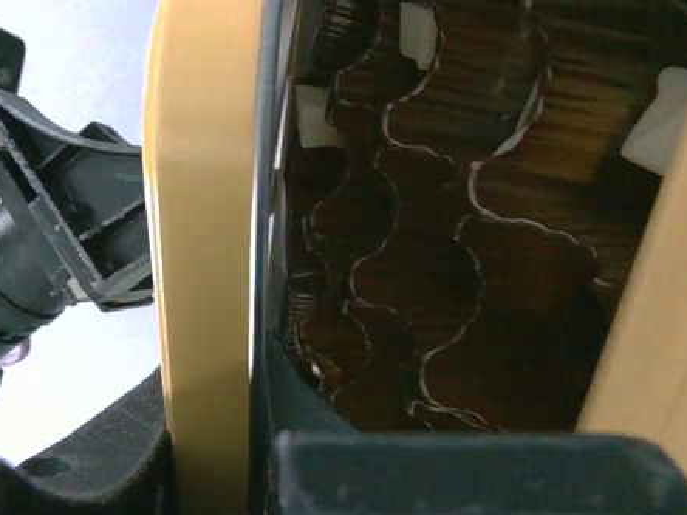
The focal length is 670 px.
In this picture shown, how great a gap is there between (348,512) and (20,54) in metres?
0.341

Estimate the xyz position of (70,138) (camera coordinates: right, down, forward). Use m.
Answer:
(-0.115, -0.050, 0.271)

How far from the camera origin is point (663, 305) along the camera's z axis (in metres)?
0.095

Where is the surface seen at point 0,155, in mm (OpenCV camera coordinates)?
(-149, -44, 275)

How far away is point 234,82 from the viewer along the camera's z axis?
0.253 ft

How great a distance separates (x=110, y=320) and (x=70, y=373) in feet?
0.249

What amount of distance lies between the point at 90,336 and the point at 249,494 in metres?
0.696

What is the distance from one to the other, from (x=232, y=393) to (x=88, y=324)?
69.7cm

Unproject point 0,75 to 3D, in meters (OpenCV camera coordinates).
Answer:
(-0.165, -0.088, 0.304)

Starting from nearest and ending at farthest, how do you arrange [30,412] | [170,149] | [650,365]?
1. [170,149]
2. [650,365]
3. [30,412]

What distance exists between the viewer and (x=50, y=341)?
716 mm

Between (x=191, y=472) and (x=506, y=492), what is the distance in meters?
0.065

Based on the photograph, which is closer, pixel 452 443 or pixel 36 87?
pixel 452 443

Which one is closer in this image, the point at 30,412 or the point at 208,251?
the point at 208,251

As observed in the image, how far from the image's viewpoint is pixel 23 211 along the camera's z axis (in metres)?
0.274

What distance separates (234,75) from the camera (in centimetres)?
7.7

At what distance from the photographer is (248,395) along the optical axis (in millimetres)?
88

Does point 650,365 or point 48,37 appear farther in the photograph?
point 48,37

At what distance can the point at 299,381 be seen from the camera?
0.355 feet

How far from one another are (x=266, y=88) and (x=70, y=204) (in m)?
0.222

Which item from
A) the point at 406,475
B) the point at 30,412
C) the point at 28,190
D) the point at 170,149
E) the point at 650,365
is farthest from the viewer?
the point at 30,412

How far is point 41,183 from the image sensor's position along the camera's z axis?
0.265 metres

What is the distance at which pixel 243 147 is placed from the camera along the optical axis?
78 millimetres
